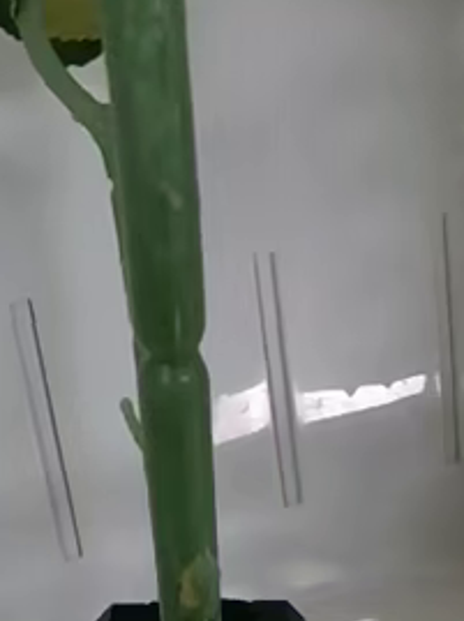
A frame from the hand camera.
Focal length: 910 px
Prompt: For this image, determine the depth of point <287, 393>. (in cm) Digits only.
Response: 23.7

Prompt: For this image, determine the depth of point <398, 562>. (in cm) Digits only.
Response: 26.1

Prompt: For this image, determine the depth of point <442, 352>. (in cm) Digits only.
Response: 24.3

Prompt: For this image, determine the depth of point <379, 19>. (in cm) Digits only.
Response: 20.6

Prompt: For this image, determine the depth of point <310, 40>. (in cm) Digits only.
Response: 20.3

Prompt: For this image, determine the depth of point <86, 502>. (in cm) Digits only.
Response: 23.5

